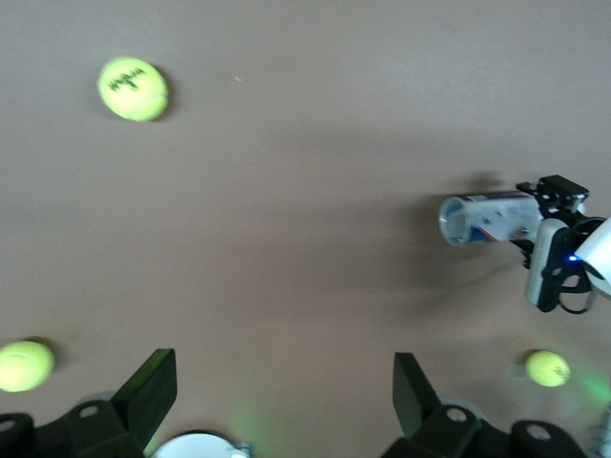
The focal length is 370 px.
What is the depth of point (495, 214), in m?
0.547
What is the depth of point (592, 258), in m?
0.404
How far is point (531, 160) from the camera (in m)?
0.603
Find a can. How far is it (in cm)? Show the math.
Location: (508, 215)
Edge pixels: (488, 193), (492, 241)
Apparent size = √((492 - 488)² + (241 - 193)²) = 48 px
Real size ≈ 7.6 cm
Distance = focal length · real size / apparent size = 370 · 7.6 / 48 = 58.6 cm
